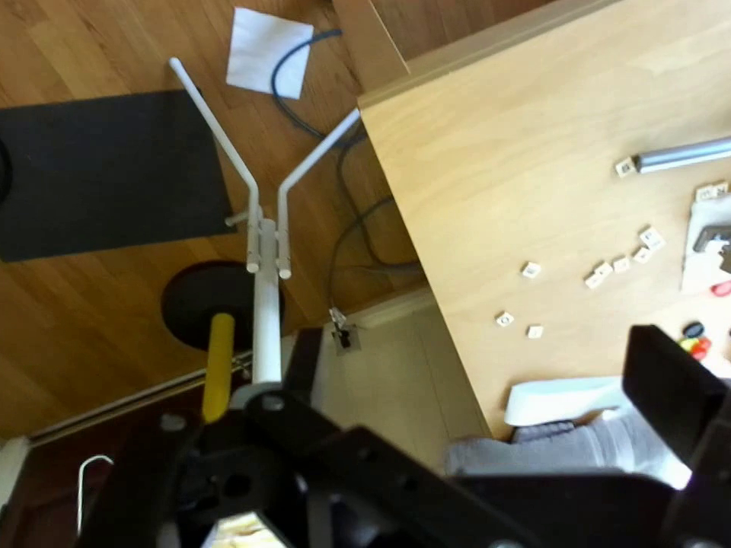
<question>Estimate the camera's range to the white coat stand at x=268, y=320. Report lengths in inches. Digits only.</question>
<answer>33.2</answer>
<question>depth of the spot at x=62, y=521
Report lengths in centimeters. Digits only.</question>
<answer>161.9</answer>
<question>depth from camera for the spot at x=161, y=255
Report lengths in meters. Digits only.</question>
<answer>1.540</answer>
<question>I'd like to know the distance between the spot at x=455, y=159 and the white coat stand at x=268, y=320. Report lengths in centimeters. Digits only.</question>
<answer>39.2</answer>
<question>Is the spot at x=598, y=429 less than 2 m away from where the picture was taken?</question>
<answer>Yes</answer>
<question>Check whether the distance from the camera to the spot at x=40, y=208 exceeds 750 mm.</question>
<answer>Yes</answer>
